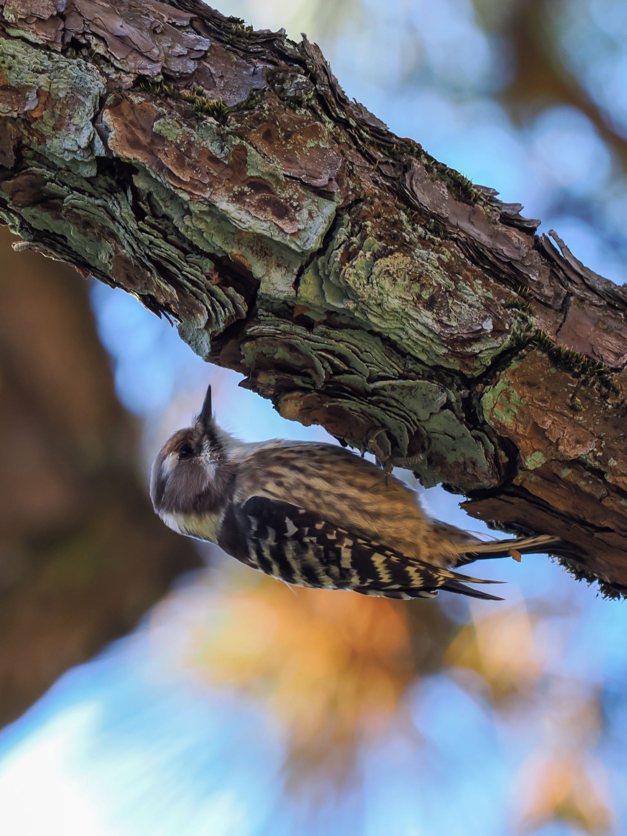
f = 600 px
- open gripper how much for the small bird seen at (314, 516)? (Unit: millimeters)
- Approximately 45mm
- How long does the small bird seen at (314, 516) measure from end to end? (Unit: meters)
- Approximately 0.128m
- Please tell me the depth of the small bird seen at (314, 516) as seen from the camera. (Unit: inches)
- Approximately 7.2in
